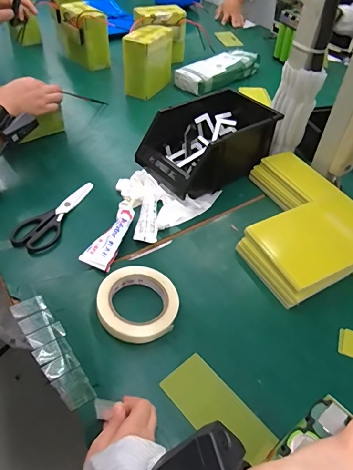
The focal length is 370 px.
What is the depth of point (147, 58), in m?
0.975
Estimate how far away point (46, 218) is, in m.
0.674
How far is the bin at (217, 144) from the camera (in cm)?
75.5
